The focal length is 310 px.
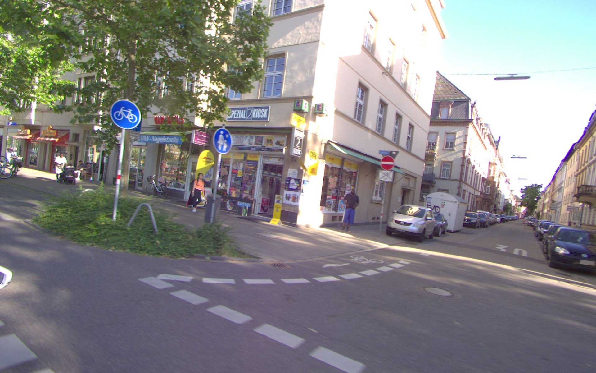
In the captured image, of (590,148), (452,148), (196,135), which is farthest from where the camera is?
(452,148)

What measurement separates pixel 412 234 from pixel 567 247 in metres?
5.19

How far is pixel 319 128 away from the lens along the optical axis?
12494 millimetres

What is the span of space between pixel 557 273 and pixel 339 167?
877cm

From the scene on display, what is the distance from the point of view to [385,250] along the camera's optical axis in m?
9.91

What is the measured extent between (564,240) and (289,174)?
11500mm

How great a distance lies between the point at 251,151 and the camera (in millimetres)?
13427

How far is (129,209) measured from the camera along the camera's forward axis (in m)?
7.26

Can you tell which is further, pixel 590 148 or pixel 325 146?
pixel 590 148

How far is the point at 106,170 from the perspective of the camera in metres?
20.0

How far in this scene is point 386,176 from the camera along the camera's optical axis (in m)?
13.1

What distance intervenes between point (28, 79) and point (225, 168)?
11151 mm

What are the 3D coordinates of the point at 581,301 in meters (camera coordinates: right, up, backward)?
(5.93, -2.17, -6.44)

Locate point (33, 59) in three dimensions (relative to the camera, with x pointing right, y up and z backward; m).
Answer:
(-5.04, 2.48, -5.82)

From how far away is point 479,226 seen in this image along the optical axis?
103 feet

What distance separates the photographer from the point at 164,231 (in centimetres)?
688

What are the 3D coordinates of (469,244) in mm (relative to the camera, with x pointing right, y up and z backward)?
(8376, -2331, -15090)

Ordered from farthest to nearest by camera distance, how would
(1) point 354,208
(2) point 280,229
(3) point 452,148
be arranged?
(3) point 452,148, (1) point 354,208, (2) point 280,229

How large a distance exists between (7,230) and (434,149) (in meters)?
42.0

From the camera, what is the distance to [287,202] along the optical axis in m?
12.3

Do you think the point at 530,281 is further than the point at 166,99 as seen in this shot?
No

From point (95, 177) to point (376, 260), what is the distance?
68.6 feet

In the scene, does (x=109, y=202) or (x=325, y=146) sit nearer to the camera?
(x=109, y=202)
